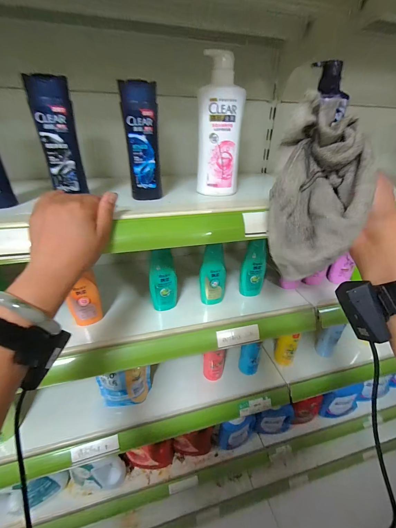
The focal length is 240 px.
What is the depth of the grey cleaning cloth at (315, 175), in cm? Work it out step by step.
Edges: (326, 101), (286, 281)
Real size ≈ 21.1 cm
Size in pixels = √((326 − 286)² + (281 − 101)²) = 184 px
Depth = focal length × real size ÷ size in pixels = 240 × 21.1 ÷ 184 = 27.5 cm
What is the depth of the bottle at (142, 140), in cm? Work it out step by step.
Edges: (136, 79), (145, 200)
Real size ≈ 20.1 cm
Size in pixels = √((145 − 136)² + (200 − 79)²) = 121 px
Depth = focal length × real size ÷ size in pixels = 240 × 20.1 ÷ 121 = 39.9 cm
